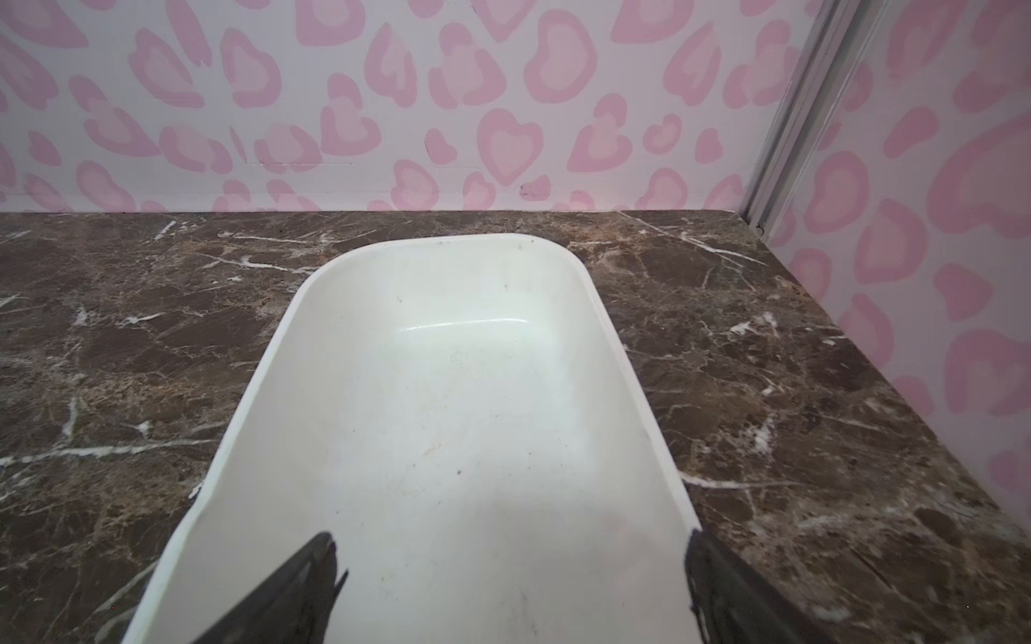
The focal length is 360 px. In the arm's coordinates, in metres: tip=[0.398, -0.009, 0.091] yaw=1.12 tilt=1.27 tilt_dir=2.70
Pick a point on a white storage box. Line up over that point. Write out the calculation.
White storage box: pixel (442, 427)
Where the gripper would land: (518, 604)
Error right in the image ≈ -0.045 m
Error up in the image ≈ 0.082 m
Image right, in the arm's axes = (cos(yaw), sin(yaw)) = (cos(1.12), sin(1.12)) = (0.436, 0.900)
Image up, in the arm's axes = (-sin(yaw), cos(yaw)) = (-0.900, 0.436)
Move = error right × image right + error up × image up = -0.045 × (0.436, 0.900) + 0.082 × (-0.900, 0.436) = (-0.093, -0.005) m
Target = tip + move = (0.398, -0.009) + (-0.093, -0.005) = (0.305, -0.014) m
Length of the move = √((-0.093)² + (-0.005)²) = 0.093 m
Already lined up (within 0.02 m)? 0.093 ≥ 0.02, so no
